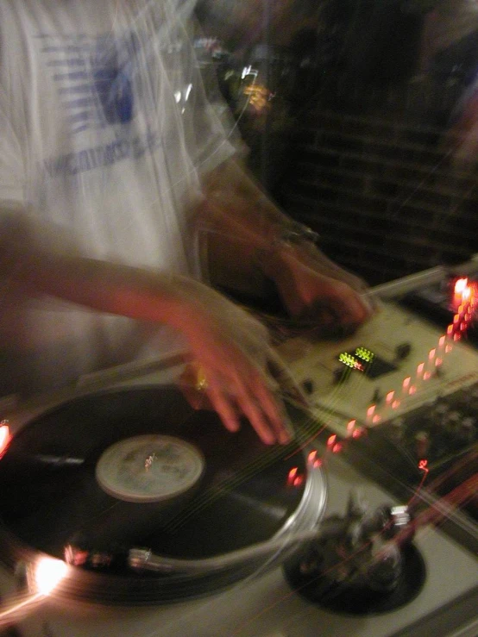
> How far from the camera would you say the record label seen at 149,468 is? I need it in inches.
Roughly 36.9 in.
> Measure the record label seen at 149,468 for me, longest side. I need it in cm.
It measures roughly 10.0 cm.
